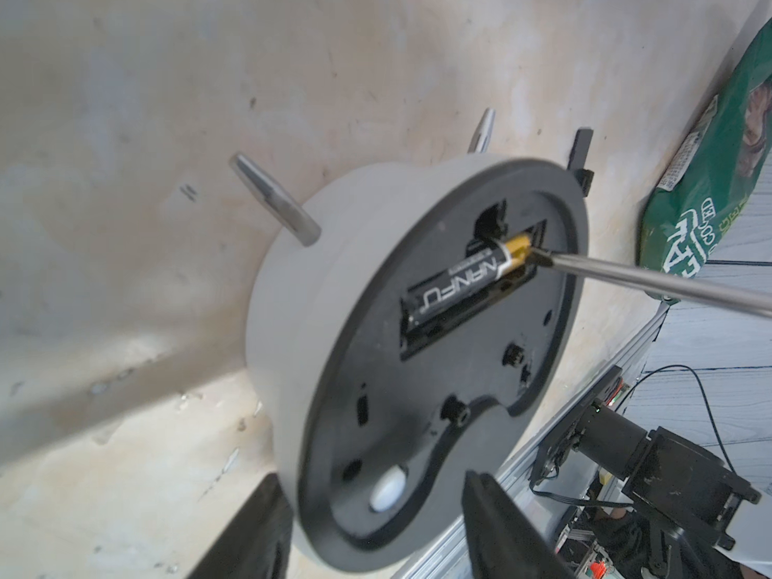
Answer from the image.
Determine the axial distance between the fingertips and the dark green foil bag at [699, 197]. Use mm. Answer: 236 mm along the approach axis.
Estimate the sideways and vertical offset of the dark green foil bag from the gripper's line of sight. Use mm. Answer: Slide 283 mm right and 15 mm up.
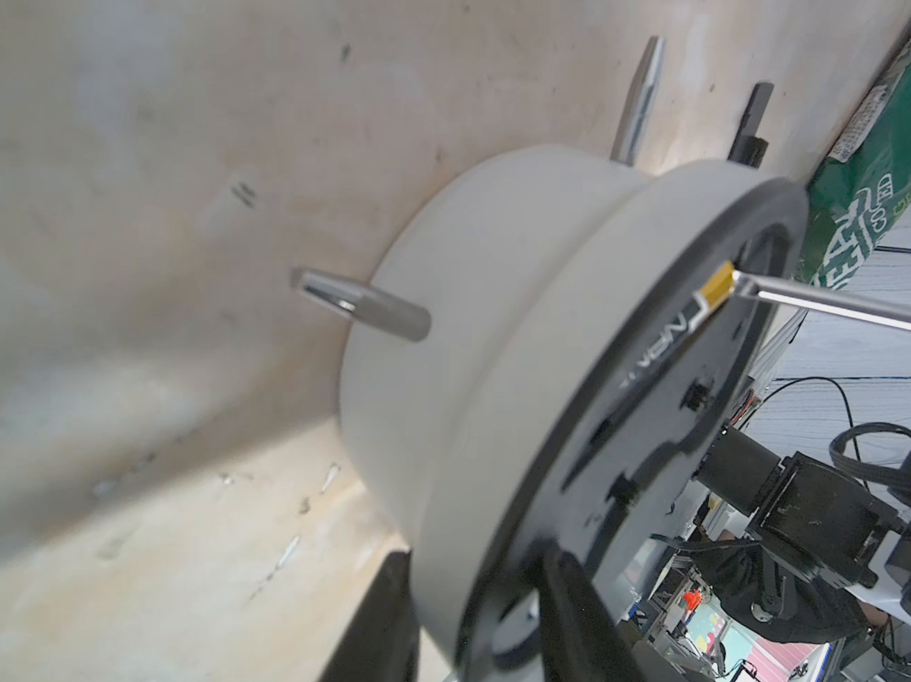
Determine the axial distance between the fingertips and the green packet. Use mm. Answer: 250 mm along the approach axis.
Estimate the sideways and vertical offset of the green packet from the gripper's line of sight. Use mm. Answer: Slide 273 mm right and 22 mm up.
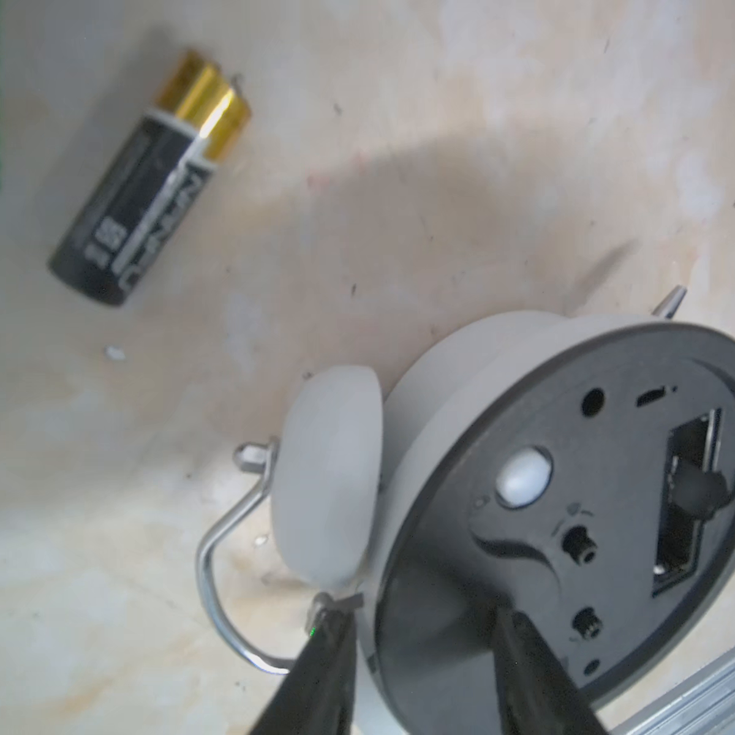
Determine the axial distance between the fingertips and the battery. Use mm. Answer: 24 mm along the approach axis.
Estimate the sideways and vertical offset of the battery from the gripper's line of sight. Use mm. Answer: Slide 47 mm left and 88 mm up.
